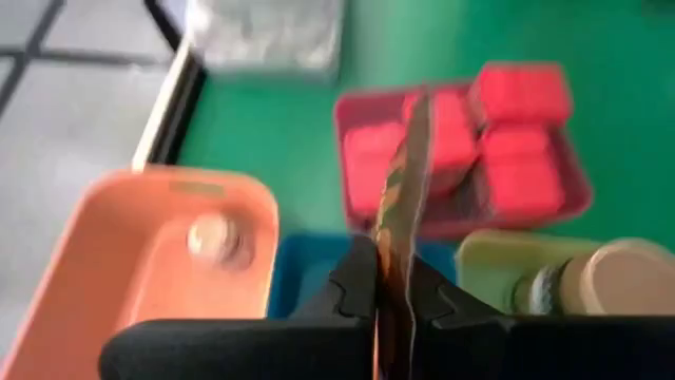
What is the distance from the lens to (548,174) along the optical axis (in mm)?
235

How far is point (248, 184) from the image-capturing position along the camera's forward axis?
0.252m

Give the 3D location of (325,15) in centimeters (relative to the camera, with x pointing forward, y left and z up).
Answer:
(30.9, 1.4, 16.3)

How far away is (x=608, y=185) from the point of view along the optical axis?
1.100 ft

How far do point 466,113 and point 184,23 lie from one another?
269 mm

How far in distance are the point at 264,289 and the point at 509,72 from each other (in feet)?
0.884

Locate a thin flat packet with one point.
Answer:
(399, 201)

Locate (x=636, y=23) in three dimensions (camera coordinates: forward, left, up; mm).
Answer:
(417, -365, 211)

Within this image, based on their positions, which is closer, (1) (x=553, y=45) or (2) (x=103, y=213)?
(2) (x=103, y=213)

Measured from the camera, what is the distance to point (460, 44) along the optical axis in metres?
0.405

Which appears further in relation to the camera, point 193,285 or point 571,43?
point 571,43

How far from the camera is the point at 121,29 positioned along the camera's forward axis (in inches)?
59.80

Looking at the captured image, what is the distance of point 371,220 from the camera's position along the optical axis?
0.253 m

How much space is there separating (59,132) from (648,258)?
171.2 cm

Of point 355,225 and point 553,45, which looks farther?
point 553,45

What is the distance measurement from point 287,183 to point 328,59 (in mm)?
134

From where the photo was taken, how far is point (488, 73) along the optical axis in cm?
25.2

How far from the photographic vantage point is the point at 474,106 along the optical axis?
0.854 ft
